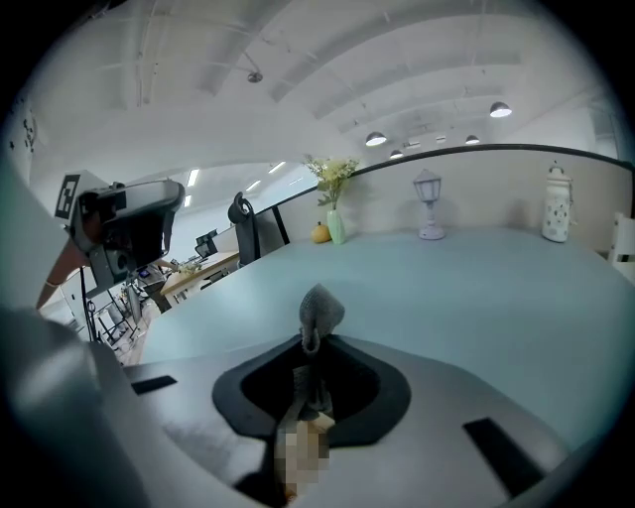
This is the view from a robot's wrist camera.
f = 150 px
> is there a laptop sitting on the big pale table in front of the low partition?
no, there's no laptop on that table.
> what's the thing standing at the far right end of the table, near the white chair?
it's a white lantern-like container with a patterned body and a handle on top.
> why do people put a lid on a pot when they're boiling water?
the lid traps heat so the water boils faster.
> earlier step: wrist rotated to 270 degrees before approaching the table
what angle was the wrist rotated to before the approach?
270 degrees
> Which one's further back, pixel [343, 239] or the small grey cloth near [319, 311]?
pixel [343, 239]
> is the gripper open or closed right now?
it looks closed, holding something grey
